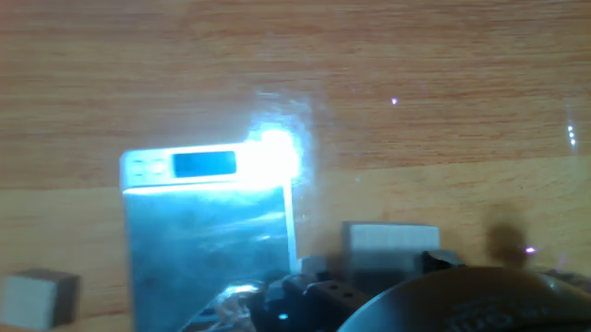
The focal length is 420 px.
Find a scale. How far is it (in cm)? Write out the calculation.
Location: (208, 193)
Opposite edges: (128, 240), (293, 225)
Size in the image = sqrt((293 - 128)^2 + (240 - 225)^2) = 166 px
Actual size: about 10.5 cm
Depth = focal length * actual size / size in the image = 420 * 10.5 / 166 = 26.6 cm
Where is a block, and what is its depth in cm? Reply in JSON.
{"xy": [42, 290], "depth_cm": 24.7}
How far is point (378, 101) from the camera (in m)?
0.29
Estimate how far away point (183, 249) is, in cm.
26.4
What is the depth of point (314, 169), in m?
0.28
